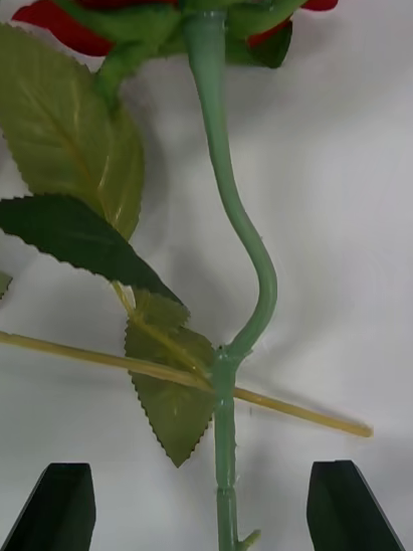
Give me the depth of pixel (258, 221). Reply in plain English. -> The depth at pixel (258, 221) is 12.2 cm.
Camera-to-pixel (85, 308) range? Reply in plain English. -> The range from the camera to pixel (85, 308) is 13.5 cm.
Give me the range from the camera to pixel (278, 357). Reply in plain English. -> From the lens, pixel (278, 357) is about 12.7 cm away.
